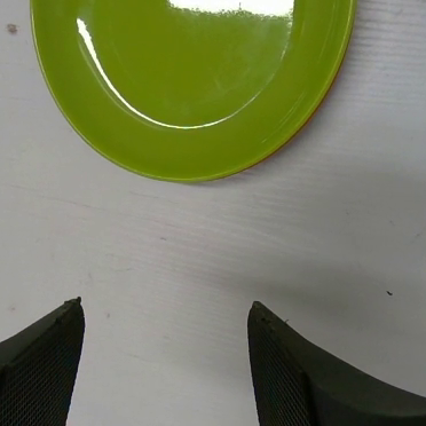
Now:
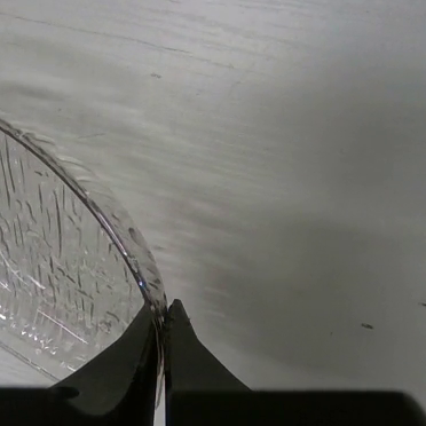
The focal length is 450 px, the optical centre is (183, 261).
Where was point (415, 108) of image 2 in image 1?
[306, 260]
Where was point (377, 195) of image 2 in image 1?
[293, 306]
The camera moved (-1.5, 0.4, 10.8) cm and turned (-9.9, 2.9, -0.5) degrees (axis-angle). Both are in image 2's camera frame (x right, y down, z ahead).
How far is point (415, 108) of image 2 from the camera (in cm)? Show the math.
In image 1: (306, 260)
Lens distortion: small
With the camera's turn undone = (306, 260) rotated by (9.9, -2.9, 0.5) degrees = (284, 183)
Parallax in x = 284 - 415 = -131 px
Pixels from centre = 284 - 183 = 101 px
Depth = (focal length * move right - pixels from centre * move ahead) / parallax = (450 * (-1.5) - 101 * 10.8) / (-131) = (-675 - 1090.8) / (-131) = -1765.8 / (-131) = 13.5 cm
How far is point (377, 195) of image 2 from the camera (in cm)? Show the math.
In image 1: (293, 306)
Lens distortion: small
With the camera's turn undone = (293, 306) rotated by (9.9, -2.9, 0.5) degrees = (269, 229)
Parallax in x = 269 - 377 = -108 px
Pixels from centre = 269 - 183 = 86 px
Depth = (focal length * move right - pixels from centre * move ahead) / parallax = (450 * (-1.5) - 86 * 10.8) / (-108) = (-675 - 928.8) / (-108) = -1603.8 / (-108) = 14.8 cm
